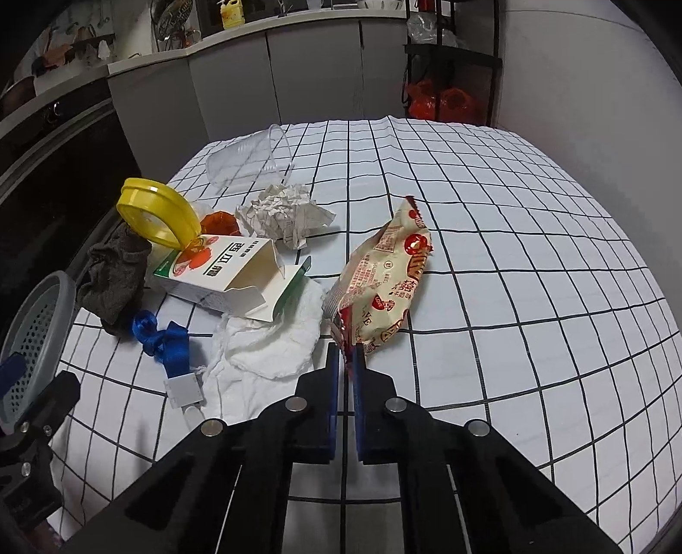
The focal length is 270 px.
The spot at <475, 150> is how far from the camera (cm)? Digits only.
33.9
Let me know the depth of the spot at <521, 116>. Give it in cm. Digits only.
47.6
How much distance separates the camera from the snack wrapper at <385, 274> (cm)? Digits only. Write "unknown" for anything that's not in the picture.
14.9
